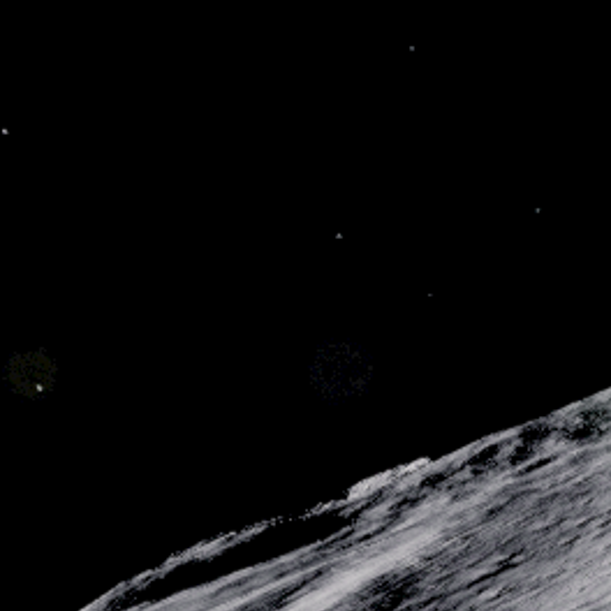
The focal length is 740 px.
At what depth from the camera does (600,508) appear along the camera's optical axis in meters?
36.3

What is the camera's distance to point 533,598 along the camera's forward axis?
25.8 metres

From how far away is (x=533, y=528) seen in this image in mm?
37196

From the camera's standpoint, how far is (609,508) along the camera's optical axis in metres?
35.6

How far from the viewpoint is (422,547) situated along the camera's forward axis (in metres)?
45.9

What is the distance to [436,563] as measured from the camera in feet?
124

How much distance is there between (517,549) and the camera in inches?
1340

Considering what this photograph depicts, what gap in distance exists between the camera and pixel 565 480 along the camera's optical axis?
52.4 metres

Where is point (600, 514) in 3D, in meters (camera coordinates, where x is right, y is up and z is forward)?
(12.44, -9.53, 34.84)

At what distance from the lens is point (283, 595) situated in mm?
52064
